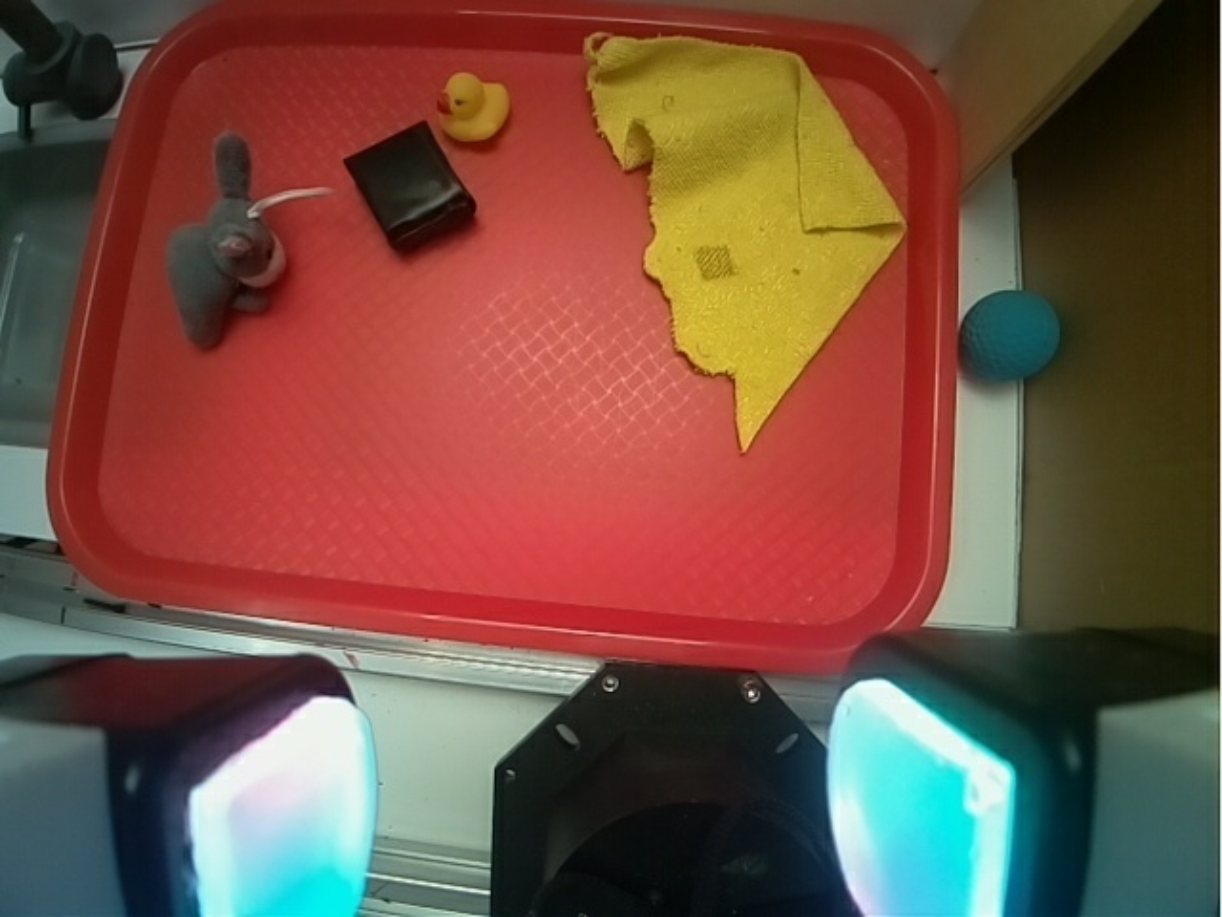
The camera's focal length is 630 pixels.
Find the distance between the red tray and the camera. (in mm)
Answer:
299 mm
Before I do anything, I need to know how wide the small black block is. (in mm)
Answer:
42 mm
What's the grasp width for the blue ball in mm?
Answer:
42 mm
Check whether the yellow cloth measures more than 200 mm from side to side.
Answer:
no
how long is the thing, the yellow cloth
(in mm)
Answer:
169 mm
